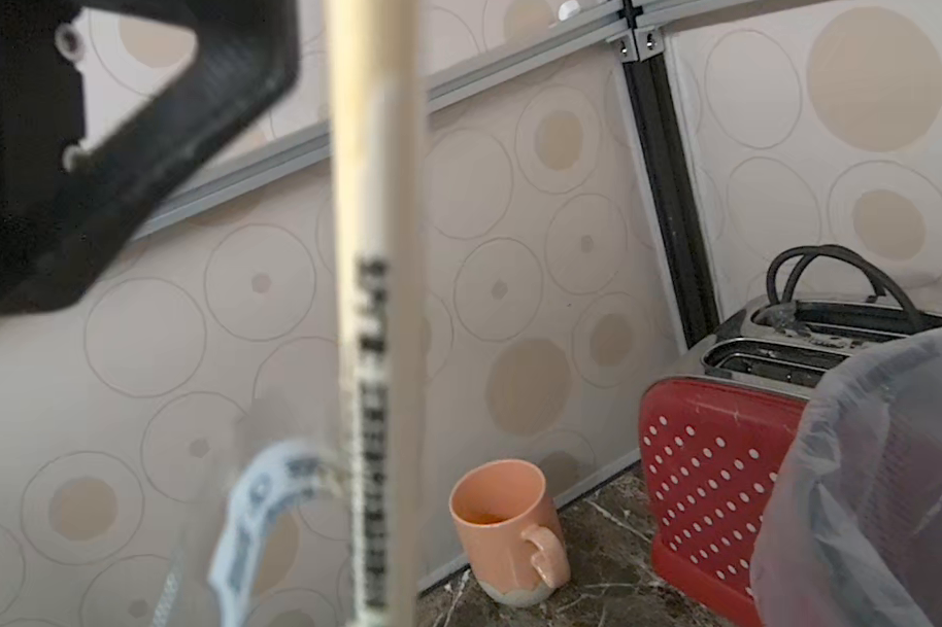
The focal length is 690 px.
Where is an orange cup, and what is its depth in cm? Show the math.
Pixel: (503, 559)
Edges: (465, 549), (558, 517)
Size in the image = √((558 − 465)² + (549 − 517)²) = 98 px
Physical size ≈ 8.4 cm
Depth = focal length × physical size ÷ size in the image = 690 × 8.4 ÷ 98 = 59.1 cm
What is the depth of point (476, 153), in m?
0.691
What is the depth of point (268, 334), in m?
0.658
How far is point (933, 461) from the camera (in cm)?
31.1
